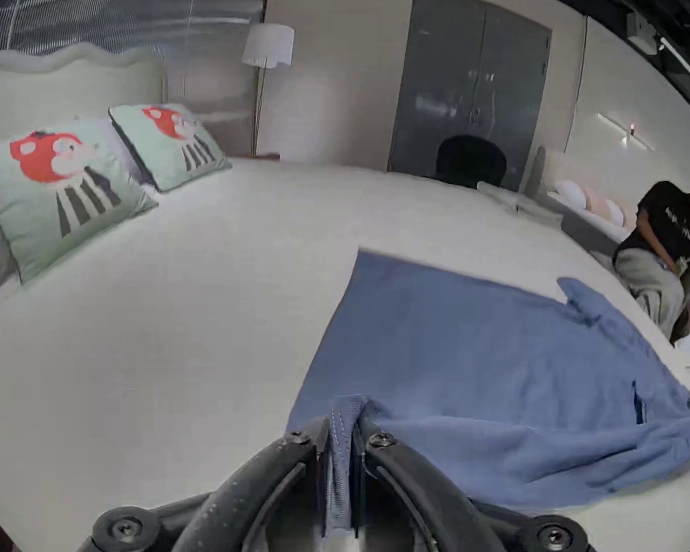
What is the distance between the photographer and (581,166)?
2.221 meters

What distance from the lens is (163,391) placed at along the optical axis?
0.228 m

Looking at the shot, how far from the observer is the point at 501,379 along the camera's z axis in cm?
28.2

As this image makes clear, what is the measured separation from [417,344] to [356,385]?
99mm

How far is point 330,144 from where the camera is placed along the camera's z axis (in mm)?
2660

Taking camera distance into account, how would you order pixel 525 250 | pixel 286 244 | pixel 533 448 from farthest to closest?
pixel 525 250 > pixel 286 244 > pixel 533 448

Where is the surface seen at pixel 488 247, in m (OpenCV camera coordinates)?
(0.346, -0.075, 0.634)

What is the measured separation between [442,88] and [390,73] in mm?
512

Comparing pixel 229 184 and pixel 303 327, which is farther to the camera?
pixel 229 184

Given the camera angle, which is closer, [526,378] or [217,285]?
[526,378]

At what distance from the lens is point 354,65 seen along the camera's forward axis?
224.9 cm

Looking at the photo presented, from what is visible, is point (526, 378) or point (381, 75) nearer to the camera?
point (526, 378)

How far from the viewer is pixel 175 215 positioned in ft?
2.025

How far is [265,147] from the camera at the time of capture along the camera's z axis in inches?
106.43

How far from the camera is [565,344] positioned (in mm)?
344

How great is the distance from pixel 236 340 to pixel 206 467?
149mm

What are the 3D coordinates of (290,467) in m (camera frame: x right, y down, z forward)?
(-0.016, 0.055, 0.069)

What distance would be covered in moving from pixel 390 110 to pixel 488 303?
2631mm

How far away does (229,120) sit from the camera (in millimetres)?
2060

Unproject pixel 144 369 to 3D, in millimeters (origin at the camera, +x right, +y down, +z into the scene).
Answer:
(-217, 95, 245)

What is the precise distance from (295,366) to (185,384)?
117 millimetres

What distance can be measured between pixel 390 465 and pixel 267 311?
303mm

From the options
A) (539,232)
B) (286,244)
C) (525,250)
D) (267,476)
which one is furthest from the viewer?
(539,232)
